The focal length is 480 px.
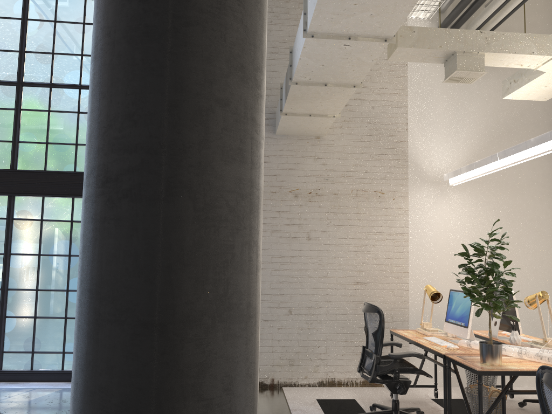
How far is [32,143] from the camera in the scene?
592cm

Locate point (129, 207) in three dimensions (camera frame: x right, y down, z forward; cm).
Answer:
(-37, -2, 120)

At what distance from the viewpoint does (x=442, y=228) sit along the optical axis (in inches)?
233

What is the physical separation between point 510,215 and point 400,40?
338cm

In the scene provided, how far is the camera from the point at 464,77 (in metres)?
3.78

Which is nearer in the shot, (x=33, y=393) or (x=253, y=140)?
(x=253, y=140)

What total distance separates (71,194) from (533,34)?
5.11 m

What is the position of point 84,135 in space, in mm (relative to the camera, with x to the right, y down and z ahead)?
(-2393, -994, 5986)

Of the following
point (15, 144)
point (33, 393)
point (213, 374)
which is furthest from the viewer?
point (15, 144)

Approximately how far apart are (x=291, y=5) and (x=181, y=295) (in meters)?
5.64

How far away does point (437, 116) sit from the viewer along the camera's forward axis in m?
6.05

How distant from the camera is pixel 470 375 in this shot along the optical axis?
498cm

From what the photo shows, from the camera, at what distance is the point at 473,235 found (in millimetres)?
5941

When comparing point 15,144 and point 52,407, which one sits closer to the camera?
point 52,407

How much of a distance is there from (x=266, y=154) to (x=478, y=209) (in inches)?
108

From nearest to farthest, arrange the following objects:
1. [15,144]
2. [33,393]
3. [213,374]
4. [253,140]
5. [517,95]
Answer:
1. [213,374]
2. [253,140]
3. [517,95]
4. [33,393]
5. [15,144]

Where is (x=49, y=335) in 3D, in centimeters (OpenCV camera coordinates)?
(-272, 145, 573)

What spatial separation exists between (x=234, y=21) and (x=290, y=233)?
452 cm

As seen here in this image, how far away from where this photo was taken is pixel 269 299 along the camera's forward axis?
5.66 m

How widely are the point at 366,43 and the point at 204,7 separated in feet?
7.70

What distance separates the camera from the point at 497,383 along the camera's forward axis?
579cm

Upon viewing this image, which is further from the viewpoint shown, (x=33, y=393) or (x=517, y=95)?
(x=33, y=393)

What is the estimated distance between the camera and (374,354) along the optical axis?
4.23 m
